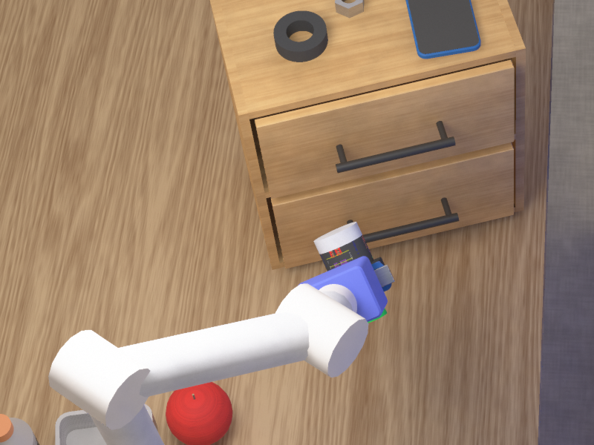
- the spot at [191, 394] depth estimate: 200 centimeters.
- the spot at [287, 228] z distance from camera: 208 centimeters.
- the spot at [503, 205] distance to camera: 214 centimeters.
